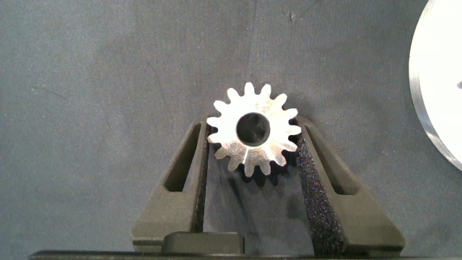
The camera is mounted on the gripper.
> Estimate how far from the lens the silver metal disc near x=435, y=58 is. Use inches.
5 inches.
